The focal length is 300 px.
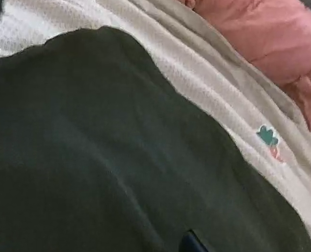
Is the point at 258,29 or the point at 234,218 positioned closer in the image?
the point at 234,218

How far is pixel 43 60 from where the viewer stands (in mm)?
155

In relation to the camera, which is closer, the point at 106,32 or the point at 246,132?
the point at 106,32

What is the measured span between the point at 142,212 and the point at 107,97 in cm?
7.3

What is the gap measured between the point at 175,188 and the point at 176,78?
0.570ft

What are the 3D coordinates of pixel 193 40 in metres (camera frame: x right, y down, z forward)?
(0.064, -0.129, 0.437)

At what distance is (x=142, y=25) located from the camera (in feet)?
1.240

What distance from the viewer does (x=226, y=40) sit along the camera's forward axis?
1.512 ft

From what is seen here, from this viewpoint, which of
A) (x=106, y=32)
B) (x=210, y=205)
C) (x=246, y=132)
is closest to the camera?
(x=210, y=205)

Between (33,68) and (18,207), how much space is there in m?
0.088

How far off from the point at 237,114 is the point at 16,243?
302 mm

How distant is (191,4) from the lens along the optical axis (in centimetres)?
45.0

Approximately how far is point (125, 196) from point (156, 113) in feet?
0.267

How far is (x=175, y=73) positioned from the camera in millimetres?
309

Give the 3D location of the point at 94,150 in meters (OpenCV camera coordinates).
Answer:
(-0.027, 0.011, 0.127)

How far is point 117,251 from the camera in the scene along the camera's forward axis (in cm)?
9.9

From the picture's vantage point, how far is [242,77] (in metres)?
0.447

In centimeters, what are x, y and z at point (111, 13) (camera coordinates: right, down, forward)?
(-5.0, -14.7, 36.1)

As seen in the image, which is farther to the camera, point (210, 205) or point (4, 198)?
point (210, 205)

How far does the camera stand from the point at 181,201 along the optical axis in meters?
0.149

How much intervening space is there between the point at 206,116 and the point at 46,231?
0.167m

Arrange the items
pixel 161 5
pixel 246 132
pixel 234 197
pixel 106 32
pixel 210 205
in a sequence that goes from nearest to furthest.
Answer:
pixel 210 205 < pixel 234 197 < pixel 106 32 < pixel 246 132 < pixel 161 5

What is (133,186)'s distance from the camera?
130 mm
